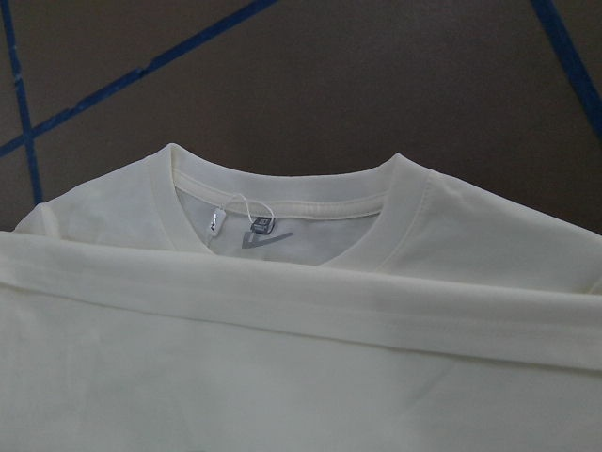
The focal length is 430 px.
How far is pixel column 529, row 251 from me, looking through this camera? Measure in millimeters.
The distance between the lens and pixel column 529, row 251 is 231 millimeters.
How far is pixel column 133, row 408 from me, looking through this camera? Measure in millimeters.
The distance between the lens and pixel column 133, row 408 is 302 millimeters.
How far is pixel column 300, row 426 from me, looking through this camera? Measure in millimeters.
The distance between the lens and pixel column 300, row 426 is 260 millimeters.
How far is pixel column 313, row 174 from me, looking through this camera? Measure in millimeters.
The distance between the lens and pixel column 313, row 174 is 284 millimeters.
How far is pixel column 164, row 322 from me, looking through this camera? Measure in millimeters.
The distance between the lens and pixel column 164, row 322 is 303 millimeters.
How far is pixel column 441, row 341 from me, looking through this camera? Measure in millimeters.
The distance between the lens and pixel column 441, row 341 is 237 millimeters.
